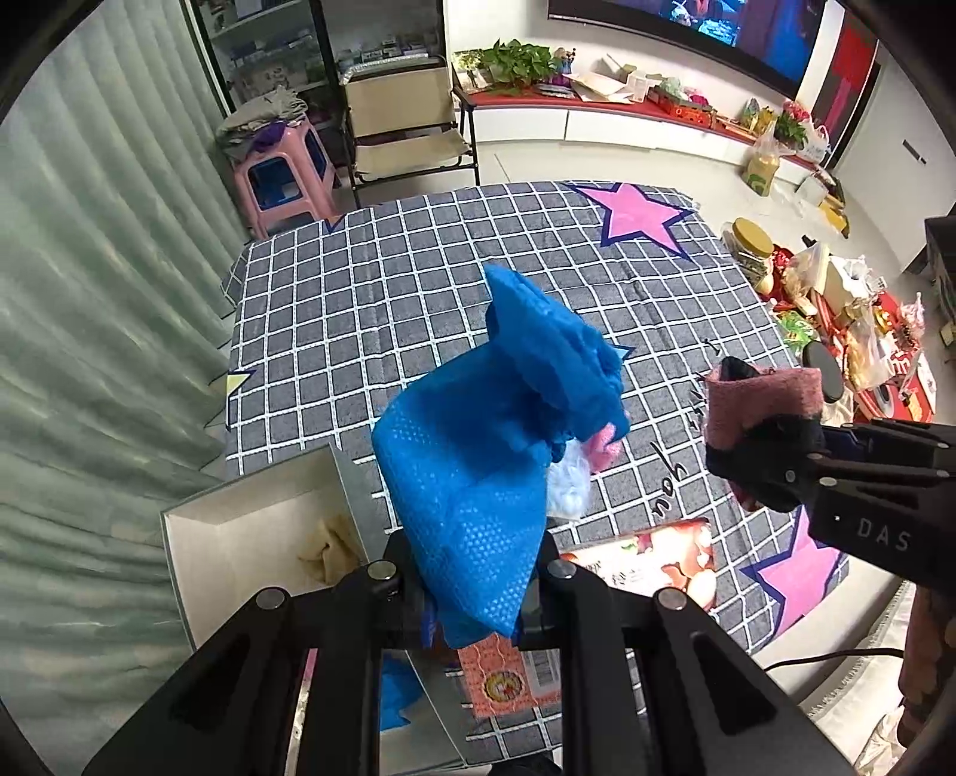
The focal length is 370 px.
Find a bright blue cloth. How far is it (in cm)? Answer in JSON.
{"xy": [466, 443], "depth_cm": 8.0}
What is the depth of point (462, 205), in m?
0.498
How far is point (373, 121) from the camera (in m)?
1.077
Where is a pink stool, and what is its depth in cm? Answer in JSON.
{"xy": [284, 181], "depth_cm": 112.7}
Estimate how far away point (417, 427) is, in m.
0.080
